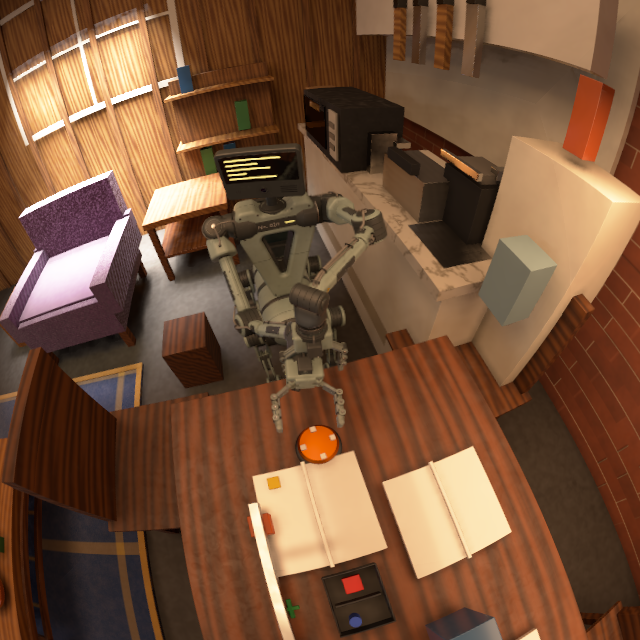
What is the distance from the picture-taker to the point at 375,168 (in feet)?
4.909

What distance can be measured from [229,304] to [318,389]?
1.489 m

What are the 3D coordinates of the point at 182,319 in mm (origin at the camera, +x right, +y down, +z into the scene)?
(-765, -3, 1670)

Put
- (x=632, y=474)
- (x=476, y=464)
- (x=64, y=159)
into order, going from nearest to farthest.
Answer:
(x=476, y=464), (x=632, y=474), (x=64, y=159)

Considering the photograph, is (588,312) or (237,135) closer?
(588,312)

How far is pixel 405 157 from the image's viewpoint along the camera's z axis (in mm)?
1112

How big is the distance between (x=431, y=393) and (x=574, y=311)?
53.8cm

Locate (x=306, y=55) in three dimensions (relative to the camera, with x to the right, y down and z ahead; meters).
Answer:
(-0.115, -2.249, 2.071)

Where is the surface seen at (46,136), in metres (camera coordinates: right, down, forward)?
(-2.481, -1.665, 1.799)

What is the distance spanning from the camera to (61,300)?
1.617 metres

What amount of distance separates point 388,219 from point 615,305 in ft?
3.810

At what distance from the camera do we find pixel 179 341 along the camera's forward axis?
1570 millimetres

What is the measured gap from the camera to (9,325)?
1.453 m

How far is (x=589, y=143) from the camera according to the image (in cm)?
55.6

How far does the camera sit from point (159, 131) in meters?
2.241

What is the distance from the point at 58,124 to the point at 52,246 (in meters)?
1.142

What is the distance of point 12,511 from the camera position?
2.595 ft

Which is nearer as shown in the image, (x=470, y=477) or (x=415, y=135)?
(x=470, y=477)

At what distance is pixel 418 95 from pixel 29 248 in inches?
162.34

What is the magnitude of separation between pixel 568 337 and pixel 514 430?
90.7 cm

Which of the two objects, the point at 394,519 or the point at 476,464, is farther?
the point at 476,464

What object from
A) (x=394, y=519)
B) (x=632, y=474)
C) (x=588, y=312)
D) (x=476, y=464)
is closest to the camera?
(x=394, y=519)

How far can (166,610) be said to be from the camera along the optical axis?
939 millimetres
